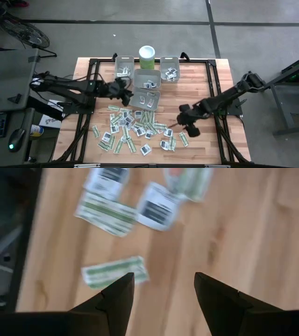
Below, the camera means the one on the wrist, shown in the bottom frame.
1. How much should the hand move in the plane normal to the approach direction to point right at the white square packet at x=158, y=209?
left by 0.3 centimetres and up by 3.8 centimetres
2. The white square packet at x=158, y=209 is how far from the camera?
approximately 19.7 centimetres
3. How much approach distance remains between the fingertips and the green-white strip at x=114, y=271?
approximately 8.6 centimetres
